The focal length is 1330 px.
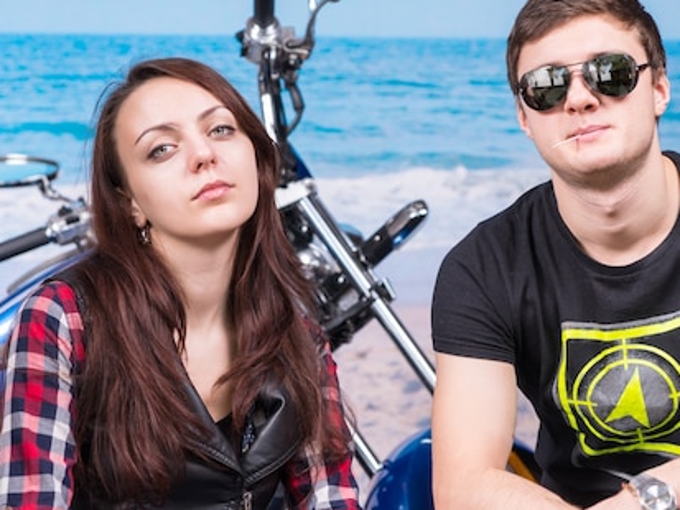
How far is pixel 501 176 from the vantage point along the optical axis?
33.1ft

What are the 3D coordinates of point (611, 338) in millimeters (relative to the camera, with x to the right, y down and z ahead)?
(385, 118, 1881)

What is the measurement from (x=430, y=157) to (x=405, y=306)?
518 centimetres

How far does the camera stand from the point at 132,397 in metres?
1.78

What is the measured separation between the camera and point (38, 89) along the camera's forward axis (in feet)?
38.9

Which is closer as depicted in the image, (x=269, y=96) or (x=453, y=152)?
(x=269, y=96)

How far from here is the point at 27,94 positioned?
1184 cm

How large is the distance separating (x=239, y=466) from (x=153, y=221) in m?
0.36

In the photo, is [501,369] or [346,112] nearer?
[501,369]

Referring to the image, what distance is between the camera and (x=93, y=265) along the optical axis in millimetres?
1862

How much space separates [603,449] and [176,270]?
0.67m

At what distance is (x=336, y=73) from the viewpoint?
476 inches

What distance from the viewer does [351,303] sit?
2298mm

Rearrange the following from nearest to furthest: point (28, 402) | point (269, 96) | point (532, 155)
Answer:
point (28, 402) → point (269, 96) → point (532, 155)

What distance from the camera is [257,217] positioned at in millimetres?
1979

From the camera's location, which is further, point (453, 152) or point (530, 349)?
point (453, 152)

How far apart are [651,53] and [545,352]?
1.50ft

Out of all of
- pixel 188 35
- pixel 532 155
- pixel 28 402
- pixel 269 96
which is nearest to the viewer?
pixel 28 402

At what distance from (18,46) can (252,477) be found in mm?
10879

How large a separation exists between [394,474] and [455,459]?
340 mm

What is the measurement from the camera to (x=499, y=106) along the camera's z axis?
38.8ft

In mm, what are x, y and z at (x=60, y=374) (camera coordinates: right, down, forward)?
(-363, 155, 1739)

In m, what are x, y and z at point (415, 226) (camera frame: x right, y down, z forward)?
(0.13, -0.05, 2.32)
